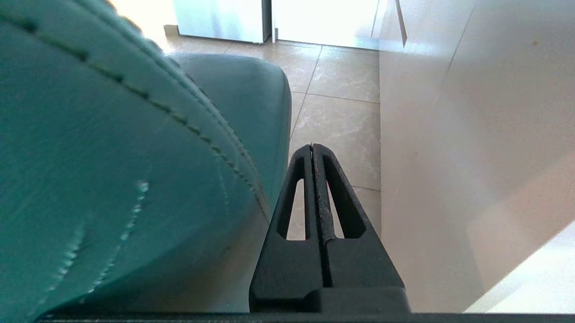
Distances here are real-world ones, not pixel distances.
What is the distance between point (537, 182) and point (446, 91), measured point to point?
About 29.4 centimetres.

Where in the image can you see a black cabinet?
Black cabinet not found.

